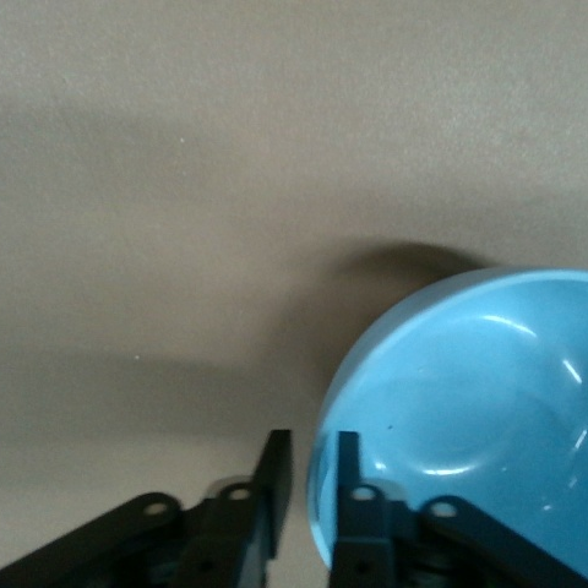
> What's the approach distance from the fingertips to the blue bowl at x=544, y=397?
Approximately 2.2 centimeters
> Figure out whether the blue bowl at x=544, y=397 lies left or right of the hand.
Right
